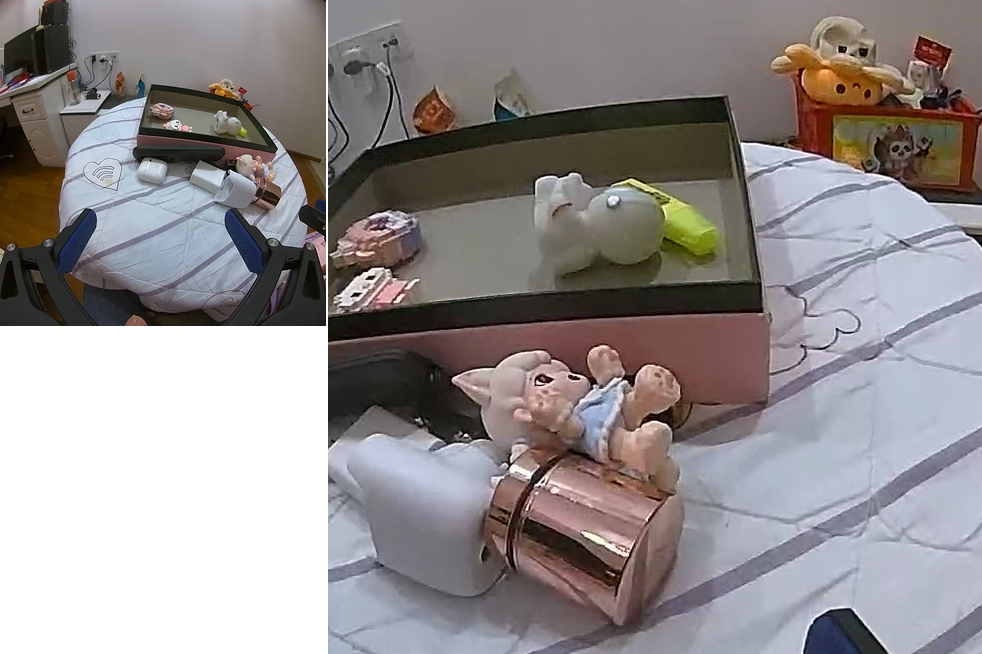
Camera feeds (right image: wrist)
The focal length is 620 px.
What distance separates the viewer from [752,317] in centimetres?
23.8

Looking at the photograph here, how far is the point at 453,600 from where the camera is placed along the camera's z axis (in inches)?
7.72

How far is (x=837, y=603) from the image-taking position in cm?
18.3

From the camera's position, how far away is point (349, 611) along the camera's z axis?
0.632 feet

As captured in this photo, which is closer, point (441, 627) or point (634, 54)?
point (441, 627)

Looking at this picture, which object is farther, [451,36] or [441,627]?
[451,36]

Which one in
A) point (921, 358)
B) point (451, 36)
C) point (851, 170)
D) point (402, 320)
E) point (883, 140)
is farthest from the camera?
point (451, 36)

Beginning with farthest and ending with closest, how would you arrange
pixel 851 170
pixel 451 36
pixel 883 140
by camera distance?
pixel 451 36 > pixel 883 140 > pixel 851 170

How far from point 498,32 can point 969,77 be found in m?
0.991

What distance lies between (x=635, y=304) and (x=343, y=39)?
4.196 ft

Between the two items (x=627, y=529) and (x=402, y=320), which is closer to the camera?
(x=627, y=529)

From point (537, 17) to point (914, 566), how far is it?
1223 millimetres

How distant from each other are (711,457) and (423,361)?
0.409 feet

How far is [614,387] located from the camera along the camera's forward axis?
214mm

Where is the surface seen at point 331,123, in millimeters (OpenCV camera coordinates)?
(-718, -509, 1241)

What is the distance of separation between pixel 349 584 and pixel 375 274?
0.189 meters

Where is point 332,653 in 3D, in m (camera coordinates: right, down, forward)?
(-0.116, 0.117, 0.178)

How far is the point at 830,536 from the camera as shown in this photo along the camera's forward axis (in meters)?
0.204

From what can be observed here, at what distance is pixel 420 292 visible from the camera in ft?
1.086

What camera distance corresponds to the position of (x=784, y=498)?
21.9 centimetres

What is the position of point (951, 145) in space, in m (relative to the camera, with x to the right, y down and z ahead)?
(0.551, -0.349, 1.009)

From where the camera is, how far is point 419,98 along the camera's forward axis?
123.1 cm

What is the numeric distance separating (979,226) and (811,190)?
0.738m
